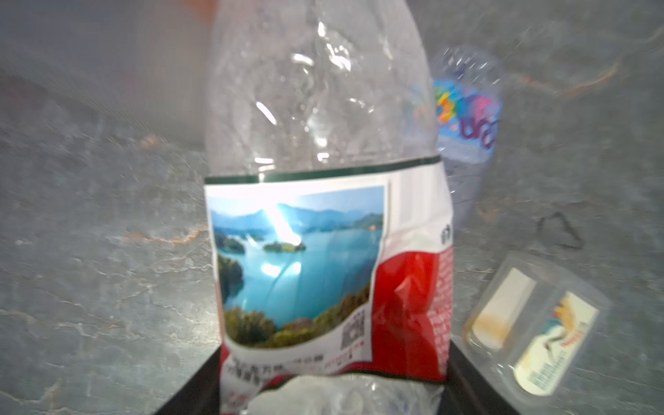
From the camera, how far is the spot at [450, 360] in mm? Answer: 66 millimeters
From this vantage point, how far off is the spot at [140, 164] in mm? Answer: 262 millimeters
Give the 3D distance separating the spot at [450, 360] and the spot at [212, 297]. Report lengths in mm. Answer: 245 millimeters
How far is it from the spot at [473, 343] over to the spot at [71, 400] in mm? Answer: 410 millimeters
How far is the spot at [212, 297] from me, looking through this camera in mm? Answer: 244 millimeters
How far is it from the spot at [62, 373] over to the spot at [113, 199] in mm? Answer: 172 millimeters
